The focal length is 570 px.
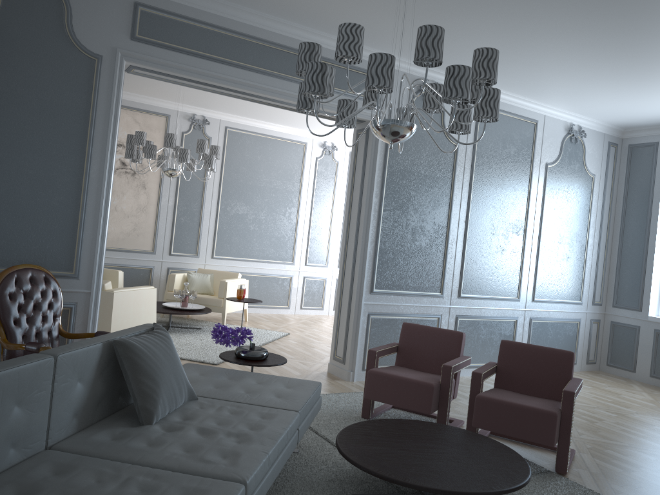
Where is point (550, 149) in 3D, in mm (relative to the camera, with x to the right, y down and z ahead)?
(2283, -913, 5911)

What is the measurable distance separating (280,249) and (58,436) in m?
6.49

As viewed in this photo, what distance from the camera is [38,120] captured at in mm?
3510

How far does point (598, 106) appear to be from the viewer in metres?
5.64

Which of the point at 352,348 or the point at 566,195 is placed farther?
the point at 566,195

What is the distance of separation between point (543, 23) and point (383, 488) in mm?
3081

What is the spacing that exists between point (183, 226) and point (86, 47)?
4.21 metres

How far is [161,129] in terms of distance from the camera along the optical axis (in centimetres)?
746

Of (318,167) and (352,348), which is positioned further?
(318,167)

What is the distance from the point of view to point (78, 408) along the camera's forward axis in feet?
6.79

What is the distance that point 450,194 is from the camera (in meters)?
5.24

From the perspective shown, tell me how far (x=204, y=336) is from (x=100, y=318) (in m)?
1.48

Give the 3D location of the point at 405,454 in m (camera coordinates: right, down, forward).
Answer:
(0.33, 0.96, 2.53)

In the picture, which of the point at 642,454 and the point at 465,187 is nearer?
the point at 642,454

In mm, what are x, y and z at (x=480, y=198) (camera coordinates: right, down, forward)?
(1431, -374, 5435)

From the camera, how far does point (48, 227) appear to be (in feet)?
11.7

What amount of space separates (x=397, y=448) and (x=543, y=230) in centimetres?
396

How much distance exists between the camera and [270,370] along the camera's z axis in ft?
15.9

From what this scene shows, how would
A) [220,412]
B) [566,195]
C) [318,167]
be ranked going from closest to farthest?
[220,412]
[566,195]
[318,167]

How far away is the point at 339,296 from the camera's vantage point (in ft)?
16.3

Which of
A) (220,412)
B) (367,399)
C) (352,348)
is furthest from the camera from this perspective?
(352,348)

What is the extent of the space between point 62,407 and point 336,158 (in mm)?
7186

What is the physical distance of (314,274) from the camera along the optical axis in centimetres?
874
